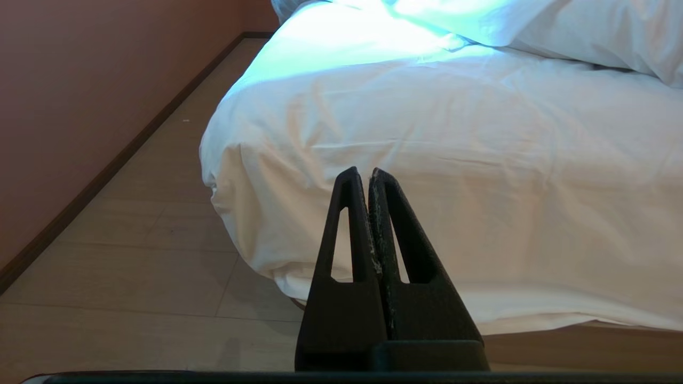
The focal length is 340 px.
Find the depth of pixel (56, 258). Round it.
About 95 centimetres from the camera.
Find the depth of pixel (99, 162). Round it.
About 117 centimetres from the camera.
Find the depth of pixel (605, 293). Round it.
About 44 centimetres from the camera.
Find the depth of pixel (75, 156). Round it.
About 107 centimetres from the camera.
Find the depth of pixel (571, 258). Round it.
About 41 centimetres from the camera.
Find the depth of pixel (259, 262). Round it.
About 50 centimetres from the camera.
